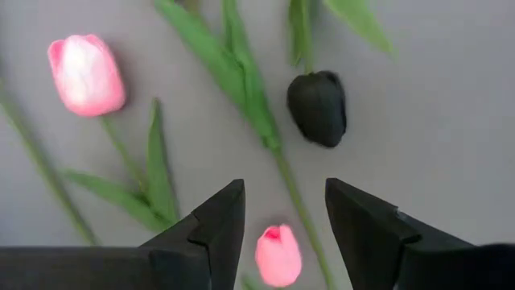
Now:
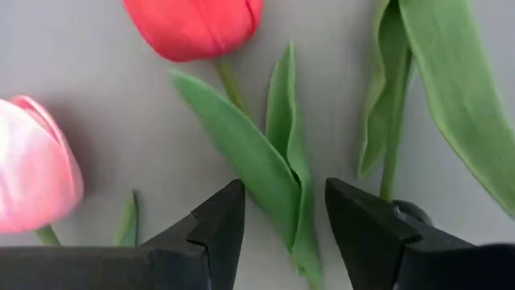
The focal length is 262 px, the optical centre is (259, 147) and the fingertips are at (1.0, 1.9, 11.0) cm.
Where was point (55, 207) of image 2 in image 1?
[110, 102]
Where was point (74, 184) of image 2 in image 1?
[120, 90]
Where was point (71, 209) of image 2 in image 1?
[119, 105]
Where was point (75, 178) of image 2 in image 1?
[120, 87]
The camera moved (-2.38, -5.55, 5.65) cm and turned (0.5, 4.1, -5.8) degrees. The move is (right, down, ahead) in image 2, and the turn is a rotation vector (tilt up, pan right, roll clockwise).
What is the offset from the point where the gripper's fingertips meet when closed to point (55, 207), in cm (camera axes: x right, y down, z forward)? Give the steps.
Same point in image 1: (110, 102)
Lens distortion: small
Corrected for the turn = (110, 102) rotated by (-0.5, -4.1, 5.8) degrees = (90, 86)
Disparity in y = 86 − 207 = -121 px
Pixels from centre = 86 − 147 = -61 px
Depth = (focal length × move down − pixels from centre × move ahead) / disparity = (262 × (-5.55) − (-61) × 5.65) / (-121) = (-1454.1 − (-344.65)) / (-121) = -1109.45 / (-121) = 9.2 cm
Right of the camera = (x − centre x) × depth / focal length = (55 − 259) × 9.2 / 262 = -7.2 cm
Down from the camera = (y − centre y) × depth / focal length = (207 − 147) × 9.2 / 262 = 2.1 cm
From the fingertips = (right, down, depth) − fingertips = (-7.2, 2.1, 9.2) − (1.0, 1.9, 11.0) = (-8.2, 0.2, -1.8) cm
Between the fingers? no
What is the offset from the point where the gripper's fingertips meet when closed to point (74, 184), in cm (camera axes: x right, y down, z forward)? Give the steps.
Same point in image 1: (120, 90)
Lens distortion: small
Corrected for the turn = (120, 90) rotated by (-0.5, -4.1, 5.8) degrees = (102, 75)
Disparity in y = 75 − 184 = -109 px
Pixels from centre = 75 − 147 = -72 px
Depth = (focal length × move down − pixels from centre × move ahead) / disparity = (262 × (-5.55) − (-72) × 5.65) / (-109) = (-1454.1 − (-406.8)) / (-109) = -1047.3 / (-109) = 9.6 cm
Right of the camera = (x − centre x) × depth / focal length = (74 − 259) × 9.6 / 262 = -6.8 cm
Down from the camera = (y − centre y) × depth / focal length = (184 − 147) × 9.6 / 262 = 1.4 cm
From the fingertips = (right, down, depth) − fingertips = (-6.8, 1.4, 9.6) − (1.0, 1.9, 11.0) = (-7.8, -0.5, -1.4) cm
Between the fingers? no
